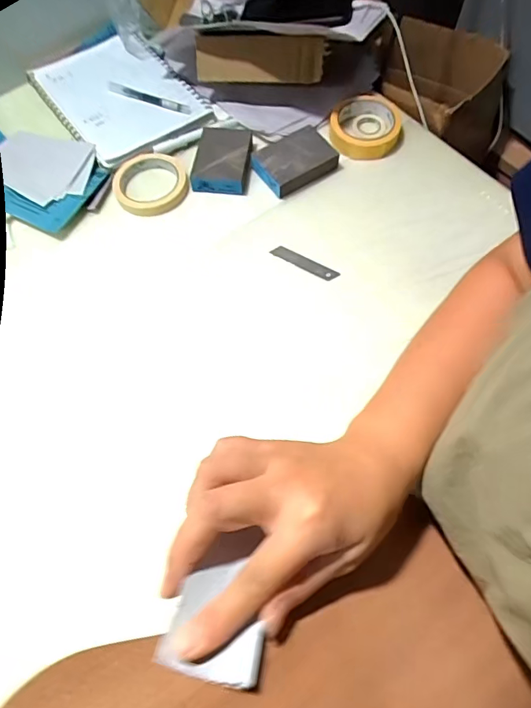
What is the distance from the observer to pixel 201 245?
59.1 cm

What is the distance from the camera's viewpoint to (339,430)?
568mm

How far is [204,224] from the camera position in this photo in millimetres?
598

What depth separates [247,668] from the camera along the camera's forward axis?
0.19 metres

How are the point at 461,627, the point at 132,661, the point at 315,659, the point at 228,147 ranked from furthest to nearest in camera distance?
the point at 228,147 > the point at 461,627 > the point at 315,659 > the point at 132,661

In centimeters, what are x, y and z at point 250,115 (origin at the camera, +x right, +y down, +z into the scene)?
(-2.2, -35.3, 66.6)

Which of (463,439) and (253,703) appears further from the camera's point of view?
(463,439)

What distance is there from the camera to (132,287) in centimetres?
60.1

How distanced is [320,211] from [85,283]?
0.33m

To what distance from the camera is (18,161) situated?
621 millimetres

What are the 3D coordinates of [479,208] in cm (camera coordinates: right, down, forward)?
(27.8, -18.9, 58.5)

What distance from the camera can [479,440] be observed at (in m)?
0.21

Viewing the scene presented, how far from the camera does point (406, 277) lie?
0.56 metres

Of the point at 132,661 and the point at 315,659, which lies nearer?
the point at 132,661

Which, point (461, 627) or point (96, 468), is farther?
point (96, 468)

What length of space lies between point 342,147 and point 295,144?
65 millimetres

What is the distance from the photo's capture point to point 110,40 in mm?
739

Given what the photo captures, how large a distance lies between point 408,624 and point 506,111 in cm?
79.4

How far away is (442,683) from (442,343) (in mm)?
194

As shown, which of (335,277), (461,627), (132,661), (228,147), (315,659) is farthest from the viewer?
(228,147)

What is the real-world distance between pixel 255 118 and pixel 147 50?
225mm

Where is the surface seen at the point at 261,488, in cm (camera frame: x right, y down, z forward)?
(-0.2, 6.7, 22.5)

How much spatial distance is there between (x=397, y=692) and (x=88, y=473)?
1.529 ft
